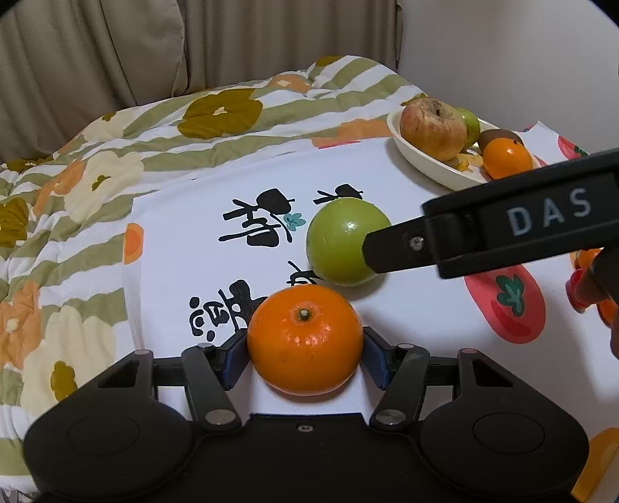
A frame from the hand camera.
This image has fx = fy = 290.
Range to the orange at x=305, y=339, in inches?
5 in.
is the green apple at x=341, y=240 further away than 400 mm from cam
No.
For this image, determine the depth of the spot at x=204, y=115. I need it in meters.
0.76 m.
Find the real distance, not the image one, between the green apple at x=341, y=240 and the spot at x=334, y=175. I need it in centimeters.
14 cm.
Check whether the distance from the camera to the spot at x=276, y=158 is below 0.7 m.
Yes.
